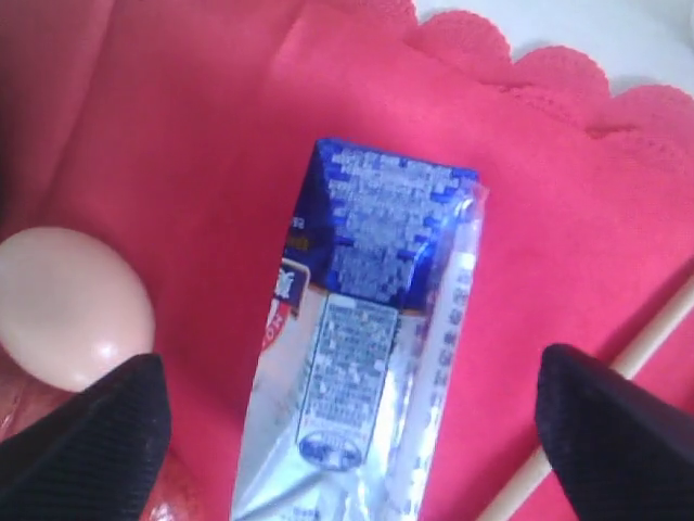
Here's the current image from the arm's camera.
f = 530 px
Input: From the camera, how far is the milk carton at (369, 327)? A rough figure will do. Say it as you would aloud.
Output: thirteen centimetres
